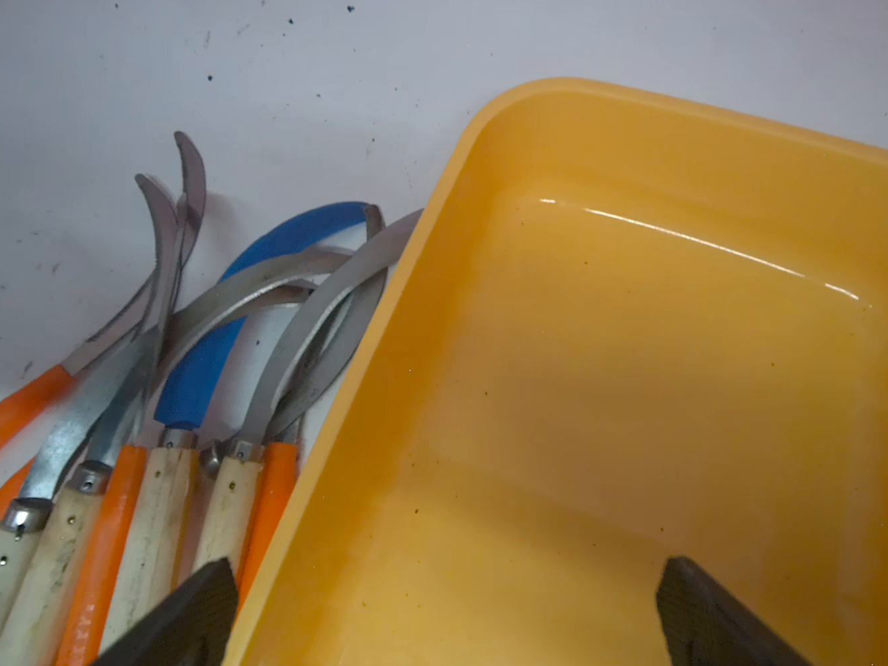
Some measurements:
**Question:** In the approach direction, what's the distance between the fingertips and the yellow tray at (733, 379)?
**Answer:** 13.5 centimetres

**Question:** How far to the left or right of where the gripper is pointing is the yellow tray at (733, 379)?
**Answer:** right by 14.4 centimetres

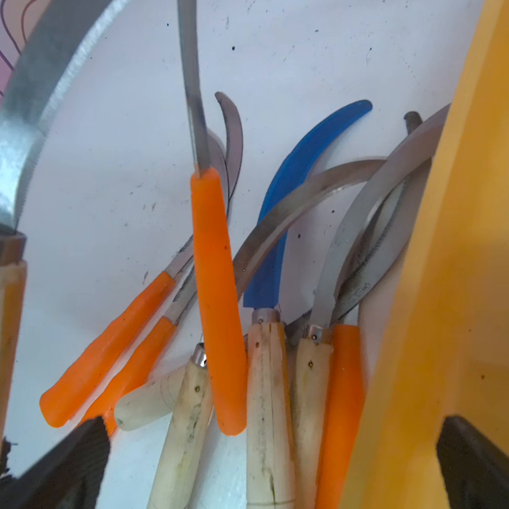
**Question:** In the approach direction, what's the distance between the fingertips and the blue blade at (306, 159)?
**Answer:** 19.1 centimetres

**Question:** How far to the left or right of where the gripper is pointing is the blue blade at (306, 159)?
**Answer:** right by 1.9 centimetres

